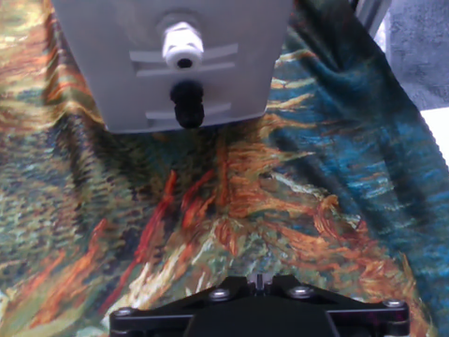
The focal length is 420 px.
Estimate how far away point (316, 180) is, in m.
0.439
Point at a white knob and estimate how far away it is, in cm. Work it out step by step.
Location: (182, 46)
Edge pixels: (182, 21), (182, 69)
Size in the image = 69 - 21 = 48 px
Actual size ≈ 3.2 cm
Distance from the camera = focal length * actual size / size in the image = 420 * 3.2 / 48 = 28.0 cm
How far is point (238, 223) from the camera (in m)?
0.411
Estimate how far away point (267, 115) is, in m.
0.467
